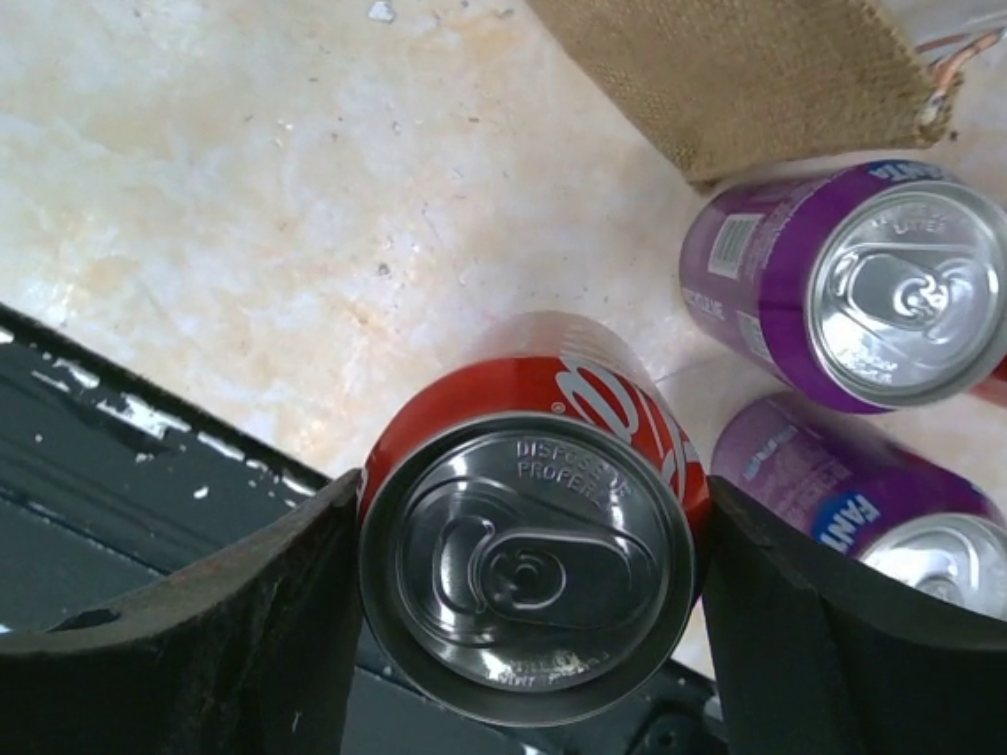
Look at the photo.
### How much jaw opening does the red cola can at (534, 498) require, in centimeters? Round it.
Roughly 6 cm

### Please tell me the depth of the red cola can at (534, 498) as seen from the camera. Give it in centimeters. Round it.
Roughly 11 cm

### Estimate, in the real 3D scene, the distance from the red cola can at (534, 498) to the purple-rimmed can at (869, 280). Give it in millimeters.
Roughly 101 mm

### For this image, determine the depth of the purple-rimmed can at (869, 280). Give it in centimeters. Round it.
Roughly 16 cm

